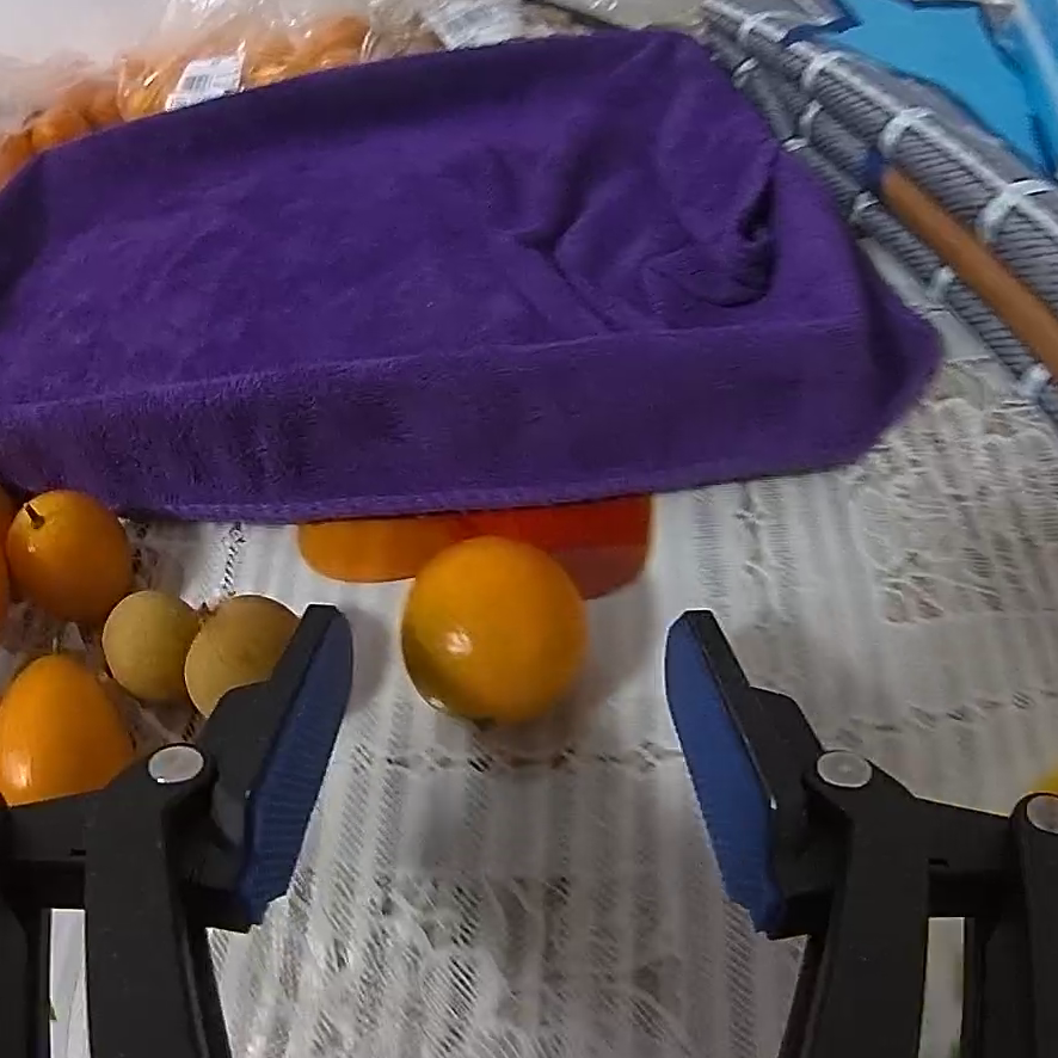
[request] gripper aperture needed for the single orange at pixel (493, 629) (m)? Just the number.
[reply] 0.034
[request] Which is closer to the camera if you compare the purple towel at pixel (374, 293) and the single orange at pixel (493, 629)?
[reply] single orange
